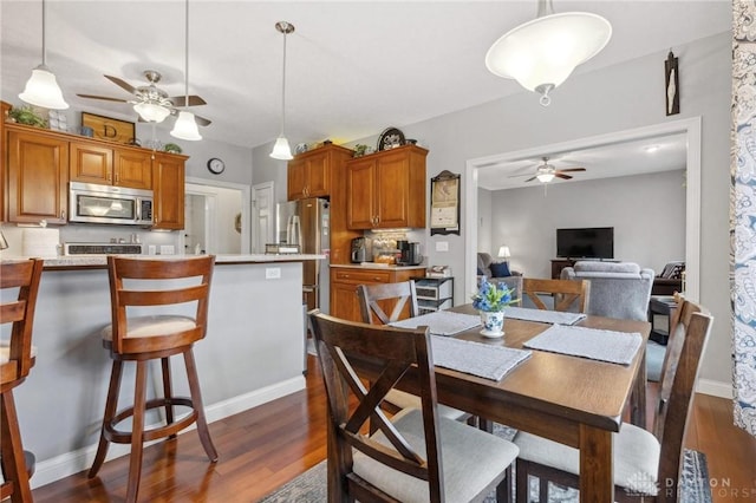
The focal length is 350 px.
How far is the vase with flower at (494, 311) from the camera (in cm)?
142.9
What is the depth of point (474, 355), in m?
1.142
